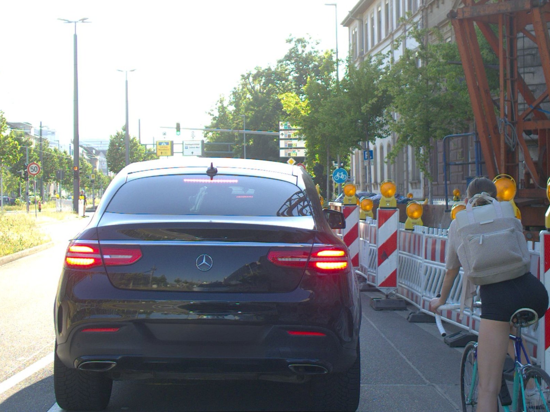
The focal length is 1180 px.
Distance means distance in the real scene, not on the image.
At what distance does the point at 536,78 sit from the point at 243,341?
11.8 m

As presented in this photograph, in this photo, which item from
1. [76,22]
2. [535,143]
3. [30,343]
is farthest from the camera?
[76,22]

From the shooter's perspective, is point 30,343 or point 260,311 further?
point 30,343

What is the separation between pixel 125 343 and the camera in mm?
6991

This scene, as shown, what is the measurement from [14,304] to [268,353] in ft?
29.8

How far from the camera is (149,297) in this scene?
6954 mm

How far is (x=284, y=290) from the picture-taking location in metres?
7.03

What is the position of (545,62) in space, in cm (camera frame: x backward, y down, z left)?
(-1758, -213, -402)

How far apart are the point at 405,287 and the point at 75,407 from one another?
840 cm

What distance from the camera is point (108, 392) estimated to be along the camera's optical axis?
24.7 ft

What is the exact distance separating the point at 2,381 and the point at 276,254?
3.33 metres

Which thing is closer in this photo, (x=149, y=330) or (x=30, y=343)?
(x=149, y=330)

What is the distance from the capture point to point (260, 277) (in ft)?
23.0

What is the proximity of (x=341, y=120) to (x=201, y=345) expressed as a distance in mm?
36829

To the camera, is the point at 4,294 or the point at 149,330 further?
the point at 4,294

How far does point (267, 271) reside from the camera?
7033mm

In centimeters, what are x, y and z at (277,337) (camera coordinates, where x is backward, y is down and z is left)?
(-697, 77, -1)

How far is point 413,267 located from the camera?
15.4 meters

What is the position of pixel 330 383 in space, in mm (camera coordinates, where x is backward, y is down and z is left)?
(-7616, 1138, -361)

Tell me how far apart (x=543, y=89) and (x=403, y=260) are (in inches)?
158

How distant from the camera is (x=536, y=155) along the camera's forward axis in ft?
52.6

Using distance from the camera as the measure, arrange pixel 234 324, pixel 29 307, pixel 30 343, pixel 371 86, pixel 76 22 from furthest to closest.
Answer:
pixel 76 22
pixel 371 86
pixel 29 307
pixel 30 343
pixel 234 324

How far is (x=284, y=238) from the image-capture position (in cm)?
710
